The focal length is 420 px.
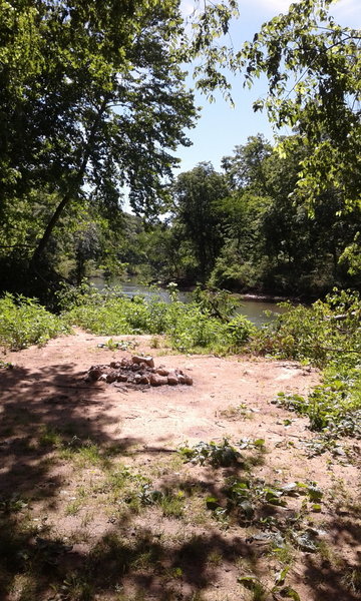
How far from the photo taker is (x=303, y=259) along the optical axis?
3609 centimetres

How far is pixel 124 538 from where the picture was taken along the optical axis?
9.04 feet

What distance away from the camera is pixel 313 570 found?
2596mm

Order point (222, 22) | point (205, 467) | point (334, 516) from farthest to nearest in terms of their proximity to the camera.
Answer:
point (222, 22) > point (205, 467) > point (334, 516)

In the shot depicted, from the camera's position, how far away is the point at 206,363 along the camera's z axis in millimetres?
8250

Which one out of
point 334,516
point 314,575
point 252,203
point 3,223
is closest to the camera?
point 314,575

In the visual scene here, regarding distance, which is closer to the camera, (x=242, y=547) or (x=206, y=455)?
(x=242, y=547)

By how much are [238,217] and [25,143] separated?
36.3m

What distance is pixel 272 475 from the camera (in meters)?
3.75

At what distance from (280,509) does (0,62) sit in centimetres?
818

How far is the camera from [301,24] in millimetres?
4574

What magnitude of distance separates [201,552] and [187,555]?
0.09 meters

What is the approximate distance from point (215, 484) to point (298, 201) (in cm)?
411

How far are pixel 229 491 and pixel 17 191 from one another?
12.2 m

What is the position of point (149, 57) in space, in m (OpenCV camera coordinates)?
(-1.11, -8.80, 15.09)

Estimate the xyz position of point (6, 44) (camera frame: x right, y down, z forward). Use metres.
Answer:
(-2.68, -3.94, 6.41)

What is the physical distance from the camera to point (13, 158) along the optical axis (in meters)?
12.7

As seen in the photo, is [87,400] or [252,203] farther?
[252,203]

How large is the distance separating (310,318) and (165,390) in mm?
4430

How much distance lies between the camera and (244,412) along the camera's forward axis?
5.38 m

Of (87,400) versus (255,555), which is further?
(87,400)

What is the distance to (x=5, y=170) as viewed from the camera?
35.8ft

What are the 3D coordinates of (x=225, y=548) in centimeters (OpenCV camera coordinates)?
(29, 163, 274)
